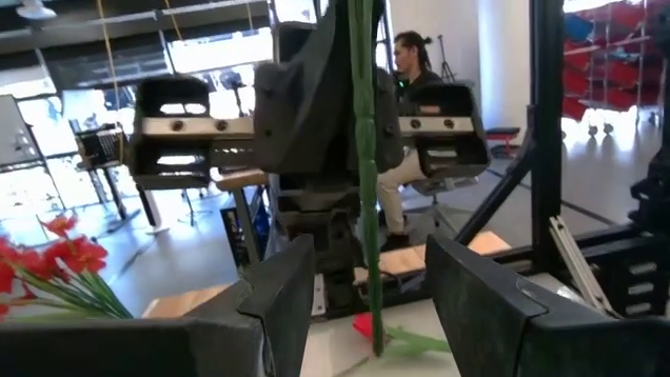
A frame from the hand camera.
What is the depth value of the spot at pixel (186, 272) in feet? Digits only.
9.1
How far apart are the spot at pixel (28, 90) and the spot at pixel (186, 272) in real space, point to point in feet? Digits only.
10.7
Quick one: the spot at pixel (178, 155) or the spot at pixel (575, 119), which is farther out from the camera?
spot at pixel (575, 119)
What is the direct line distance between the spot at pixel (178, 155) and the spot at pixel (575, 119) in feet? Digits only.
16.9
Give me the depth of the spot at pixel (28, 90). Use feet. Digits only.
13.2
